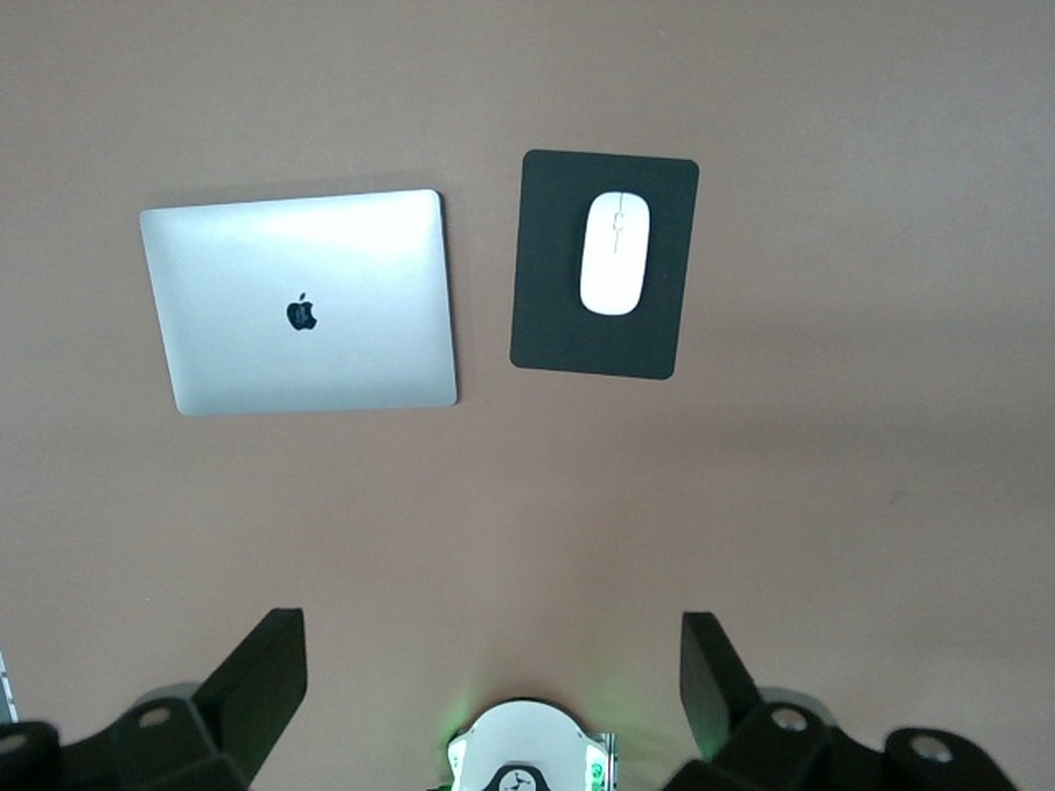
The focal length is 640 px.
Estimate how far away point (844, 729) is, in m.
0.730
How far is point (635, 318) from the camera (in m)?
0.629
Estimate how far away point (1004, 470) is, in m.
0.642
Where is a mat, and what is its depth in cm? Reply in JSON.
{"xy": [561, 313], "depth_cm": 63.2}
